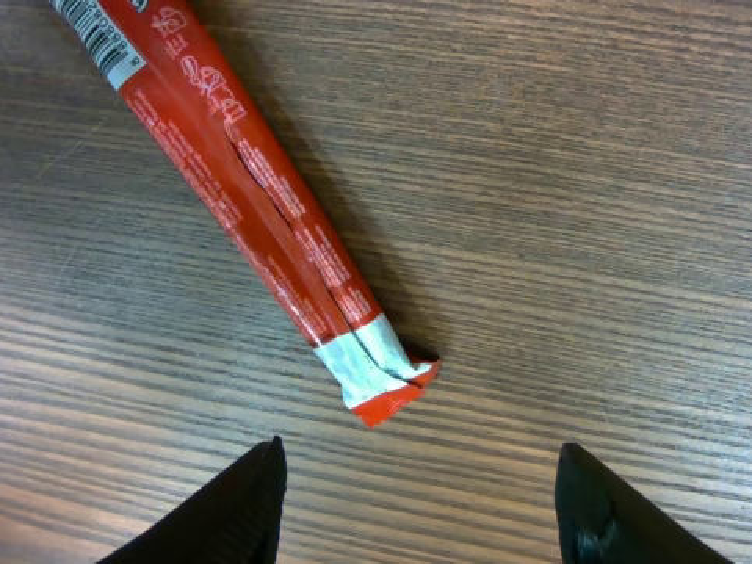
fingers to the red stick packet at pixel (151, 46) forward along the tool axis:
0.058 m
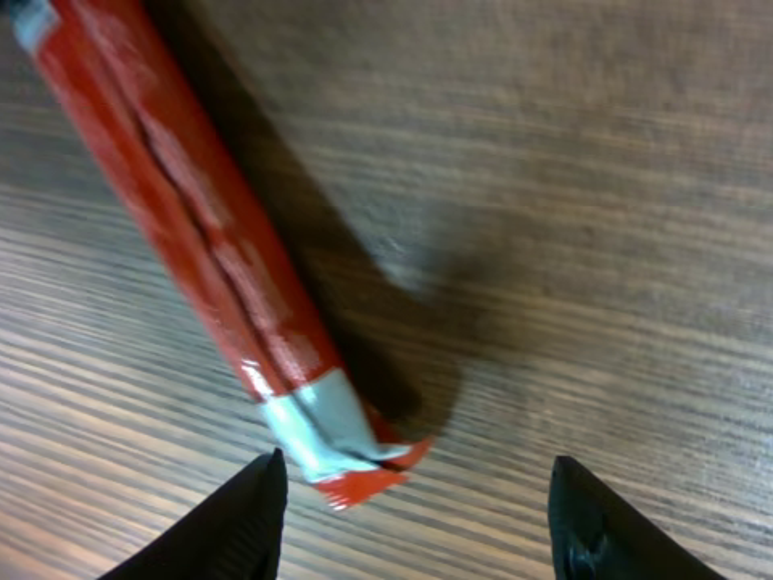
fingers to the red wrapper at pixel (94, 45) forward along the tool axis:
0.027 m
